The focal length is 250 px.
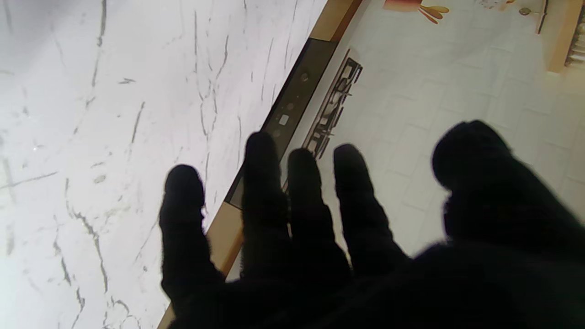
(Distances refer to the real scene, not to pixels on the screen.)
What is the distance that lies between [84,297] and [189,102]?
0.233 meters

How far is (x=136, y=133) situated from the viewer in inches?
9.40

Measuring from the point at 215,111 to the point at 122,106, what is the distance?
154 millimetres

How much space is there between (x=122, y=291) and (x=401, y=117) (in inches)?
27.24

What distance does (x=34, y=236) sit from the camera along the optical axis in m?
0.180

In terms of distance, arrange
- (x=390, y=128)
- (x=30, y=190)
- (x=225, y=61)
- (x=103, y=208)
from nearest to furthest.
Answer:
(x=30, y=190) < (x=103, y=208) < (x=225, y=61) < (x=390, y=128)

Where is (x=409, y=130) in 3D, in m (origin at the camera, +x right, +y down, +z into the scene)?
(0.328, -0.092, 0.658)

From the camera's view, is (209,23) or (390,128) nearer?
(209,23)

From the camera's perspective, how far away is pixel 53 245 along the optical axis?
0.197 metres

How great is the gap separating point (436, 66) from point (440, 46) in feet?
0.212

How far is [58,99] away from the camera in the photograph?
163 mm

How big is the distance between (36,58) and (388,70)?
74.4 centimetres

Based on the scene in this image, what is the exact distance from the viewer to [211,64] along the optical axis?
12.07 inches

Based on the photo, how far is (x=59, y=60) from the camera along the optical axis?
0.509 feet

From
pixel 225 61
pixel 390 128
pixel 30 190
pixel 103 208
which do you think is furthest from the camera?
pixel 390 128

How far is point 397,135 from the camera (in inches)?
25.84

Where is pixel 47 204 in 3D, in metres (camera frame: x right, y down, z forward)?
(-0.176, 0.029, 0.181)

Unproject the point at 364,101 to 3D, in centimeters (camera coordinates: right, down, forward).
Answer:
(21.8, -17.6, 68.9)

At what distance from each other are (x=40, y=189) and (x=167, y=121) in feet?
0.417

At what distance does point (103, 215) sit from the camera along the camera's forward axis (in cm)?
23.6

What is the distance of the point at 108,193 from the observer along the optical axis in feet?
0.762

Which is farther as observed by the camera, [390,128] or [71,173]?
[390,128]
